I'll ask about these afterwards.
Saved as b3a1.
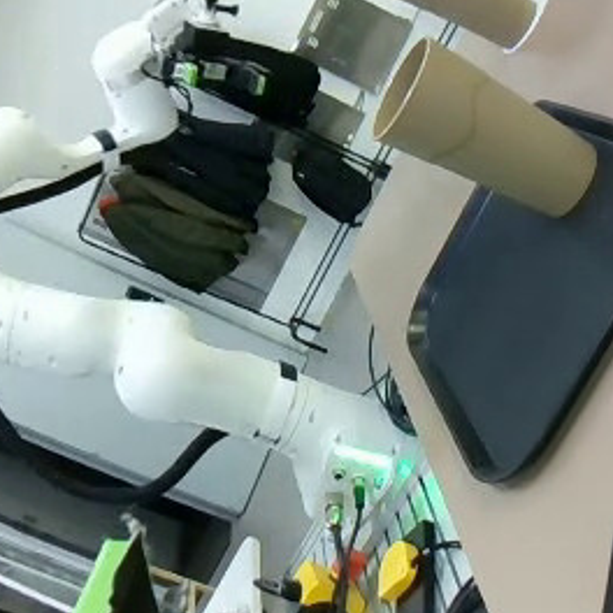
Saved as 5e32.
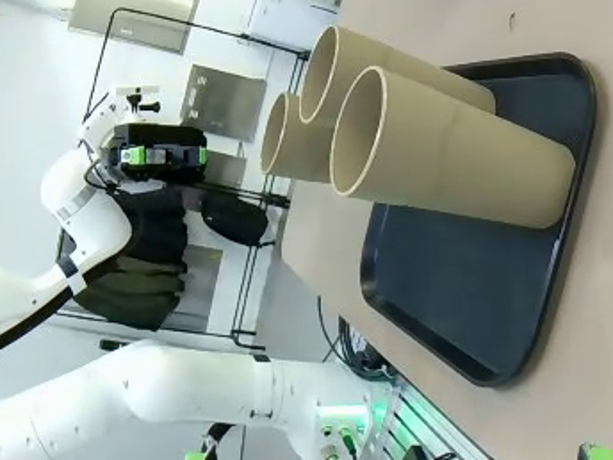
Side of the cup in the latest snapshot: right.
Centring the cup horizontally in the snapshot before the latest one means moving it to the left.
